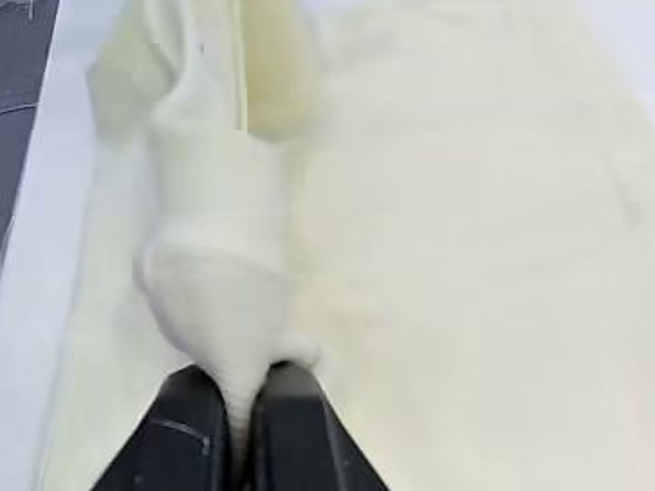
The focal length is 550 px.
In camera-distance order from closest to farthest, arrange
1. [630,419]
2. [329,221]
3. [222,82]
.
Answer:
[222,82], [630,419], [329,221]

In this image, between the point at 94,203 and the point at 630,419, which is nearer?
the point at 630,419

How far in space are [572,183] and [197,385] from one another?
0.199 metres

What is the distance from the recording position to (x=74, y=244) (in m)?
0.269

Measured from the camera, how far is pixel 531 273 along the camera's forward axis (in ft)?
0.696

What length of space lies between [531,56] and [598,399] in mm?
158

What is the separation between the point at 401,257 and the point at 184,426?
16.8 centimetres

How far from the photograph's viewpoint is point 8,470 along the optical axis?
0.204 meters

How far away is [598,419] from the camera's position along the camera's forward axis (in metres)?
0.179

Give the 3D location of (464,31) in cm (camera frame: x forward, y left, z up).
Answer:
(29.1, -6.3, 9.9)

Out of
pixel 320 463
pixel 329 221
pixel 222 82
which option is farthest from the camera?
pixel 329 221

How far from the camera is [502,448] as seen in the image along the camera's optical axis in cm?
17.8

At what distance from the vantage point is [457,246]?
22.3 centimetres

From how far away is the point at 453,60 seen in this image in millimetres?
282

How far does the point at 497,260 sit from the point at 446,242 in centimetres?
2.0

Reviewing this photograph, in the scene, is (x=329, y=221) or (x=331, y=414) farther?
(x=329, y=221)

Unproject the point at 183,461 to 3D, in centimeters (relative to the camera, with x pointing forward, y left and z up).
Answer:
(5.9, 1.7, -2.5)

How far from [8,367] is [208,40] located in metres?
0.185

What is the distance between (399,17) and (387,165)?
95mm

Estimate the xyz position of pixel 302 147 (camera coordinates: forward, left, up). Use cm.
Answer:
(26.6, 1.3, 4.5)

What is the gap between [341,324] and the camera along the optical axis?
0.695 feet

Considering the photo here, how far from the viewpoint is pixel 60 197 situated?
11.43 inches
